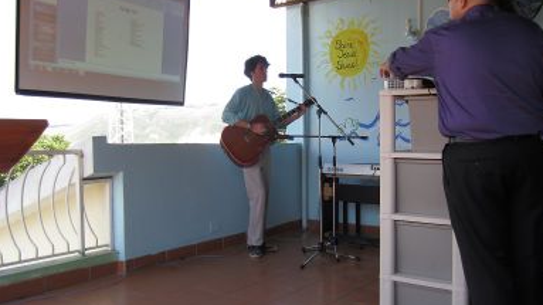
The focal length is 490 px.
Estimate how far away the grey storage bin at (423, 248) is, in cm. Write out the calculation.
Edge pixels: (423, 223), (423, 278)
Actual size: about 27.1 cm
Size in the image = 278 - 223 = 55 px
Depth = focal length * actual size / size in the image = 490 * 27.1 / 55 = 241.4 cm
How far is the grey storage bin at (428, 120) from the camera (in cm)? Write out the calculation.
Edge pixels: (424, 95), (428, 152)
Actual size: about 27.6 cm
Size in the image = sqrt((428 - 424)^2 + (152 - 95)^2) = 57 px
Depth = focal length * actual size / size in the image = 490 * 27.6 / 57 = 237.3 cm
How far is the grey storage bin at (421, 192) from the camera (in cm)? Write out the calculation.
Edge pixels: (422, 159), (422, 216)
Actual size: about 27.4 cm
Size in the image = 216 - 159 = 57 px
Depth = focal length * actual size / size in the image = 490 * 27.4 / 57 = 235.5 cm
